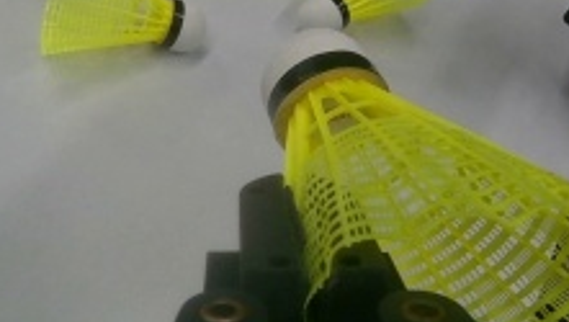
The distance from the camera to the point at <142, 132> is 268 mm.
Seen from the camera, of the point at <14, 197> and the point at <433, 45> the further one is the point at <433, 45>.
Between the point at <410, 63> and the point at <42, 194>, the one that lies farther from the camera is the point at <410, 63>.
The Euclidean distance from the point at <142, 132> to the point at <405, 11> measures 211 mm.
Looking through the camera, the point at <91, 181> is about 244 mm away.
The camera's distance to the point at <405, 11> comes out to 389 mm.
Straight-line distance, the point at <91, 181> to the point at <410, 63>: 213 mm.
